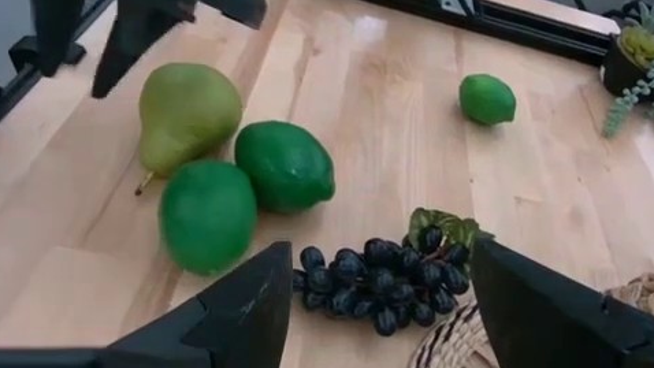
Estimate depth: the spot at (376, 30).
57.6 cm.
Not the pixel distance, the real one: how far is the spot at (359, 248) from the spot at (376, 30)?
33.5 cm.
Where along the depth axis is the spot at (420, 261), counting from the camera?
32.2 cm.
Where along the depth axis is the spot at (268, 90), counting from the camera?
45.7 cm.
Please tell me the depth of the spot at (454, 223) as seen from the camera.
34.6 cm.
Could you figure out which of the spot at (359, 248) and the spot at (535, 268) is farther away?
The spot at (359, 248).
